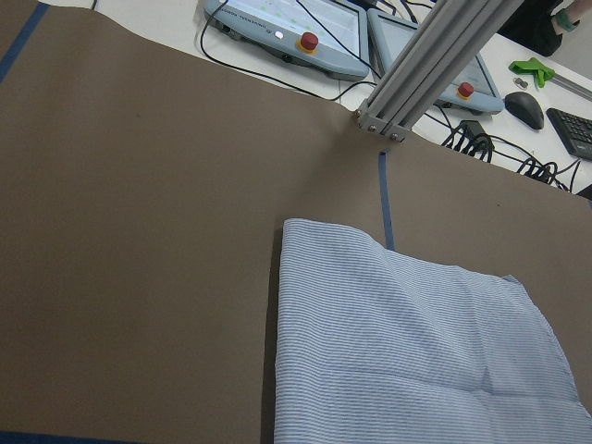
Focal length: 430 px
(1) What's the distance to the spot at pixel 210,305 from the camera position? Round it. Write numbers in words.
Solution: Thirty-five centimetres.
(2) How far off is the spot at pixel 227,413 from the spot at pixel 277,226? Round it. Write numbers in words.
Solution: Eighteen centimetres.
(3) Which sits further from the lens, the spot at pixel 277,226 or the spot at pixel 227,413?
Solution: The spot at pixel 277,226.
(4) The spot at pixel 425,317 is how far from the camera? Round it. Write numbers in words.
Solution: Forty centimetres.
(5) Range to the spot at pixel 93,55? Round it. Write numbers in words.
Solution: Forty-three centimetres.
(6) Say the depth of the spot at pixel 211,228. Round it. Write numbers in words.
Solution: Thirty-nine centimetres.
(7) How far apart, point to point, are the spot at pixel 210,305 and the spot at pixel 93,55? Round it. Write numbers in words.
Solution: Twenty-nine centimetres.
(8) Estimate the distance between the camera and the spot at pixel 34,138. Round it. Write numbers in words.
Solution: Thirty-six centimetres.
